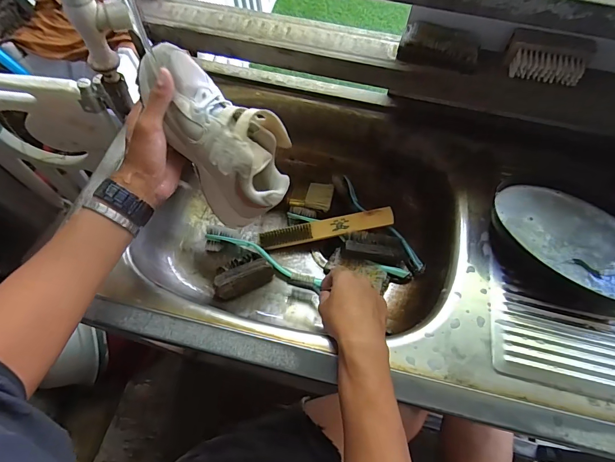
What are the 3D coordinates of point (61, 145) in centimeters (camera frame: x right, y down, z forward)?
(-61.5, -21.3, 88.6)

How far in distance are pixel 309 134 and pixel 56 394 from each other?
1.019 metres

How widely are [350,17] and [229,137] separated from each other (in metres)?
1.708

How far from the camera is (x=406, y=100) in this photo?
0.605 metres

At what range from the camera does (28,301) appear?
0.335 m

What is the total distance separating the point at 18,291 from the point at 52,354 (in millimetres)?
68

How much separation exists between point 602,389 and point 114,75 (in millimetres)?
748

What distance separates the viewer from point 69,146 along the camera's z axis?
0.889 meters

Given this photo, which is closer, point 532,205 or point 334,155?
point 532,205

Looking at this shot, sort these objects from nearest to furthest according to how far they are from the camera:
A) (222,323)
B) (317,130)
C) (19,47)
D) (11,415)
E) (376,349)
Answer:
1. (11,415)
2. (376,349)
3. (222,323)
4. (317,130)
5. (19,47)

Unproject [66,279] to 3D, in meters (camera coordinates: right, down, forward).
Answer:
(-0.242, 0.049, 0.357)

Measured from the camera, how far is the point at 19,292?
0.333 metres

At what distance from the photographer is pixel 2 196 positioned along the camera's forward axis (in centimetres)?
101.4

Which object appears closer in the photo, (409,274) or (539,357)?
(539,357)

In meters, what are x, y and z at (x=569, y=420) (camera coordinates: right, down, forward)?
(0.284, 0.205, 0.385)

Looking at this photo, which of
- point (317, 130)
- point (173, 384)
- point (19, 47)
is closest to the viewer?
point (317, 130)

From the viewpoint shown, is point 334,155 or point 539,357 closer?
point 539,357

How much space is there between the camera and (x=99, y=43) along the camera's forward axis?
18.68 inches

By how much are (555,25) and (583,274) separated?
29.3 cm

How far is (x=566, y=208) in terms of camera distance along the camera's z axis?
49.1 centimetres

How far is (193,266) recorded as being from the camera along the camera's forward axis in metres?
0.599

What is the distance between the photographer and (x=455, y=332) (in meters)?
0.436

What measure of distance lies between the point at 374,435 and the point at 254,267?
0.306 meters
